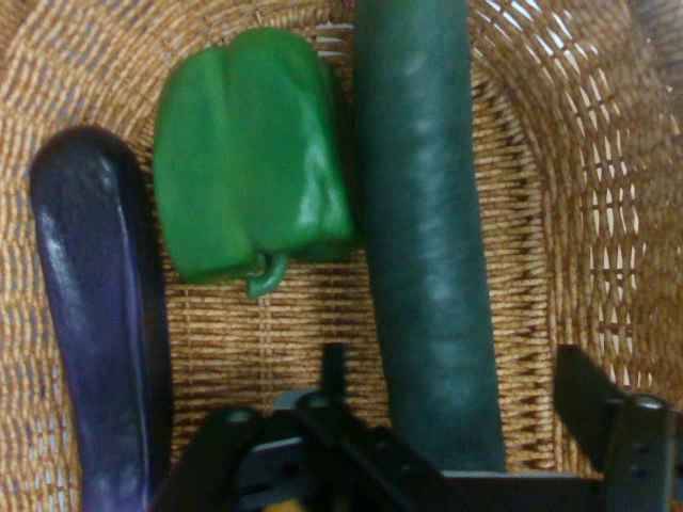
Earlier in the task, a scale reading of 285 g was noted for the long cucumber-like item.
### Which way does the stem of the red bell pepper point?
The pepper is green, not red; its stem points toward the bottom of the photo.

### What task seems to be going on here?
A gripper seems to be picking up or placing vegetables in a woven basket.

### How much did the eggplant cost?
I can't tell its price from the photo.

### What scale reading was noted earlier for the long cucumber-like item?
The scale reading noted earlier was 285 g.

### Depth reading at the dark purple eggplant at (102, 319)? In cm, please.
23.9 cm.

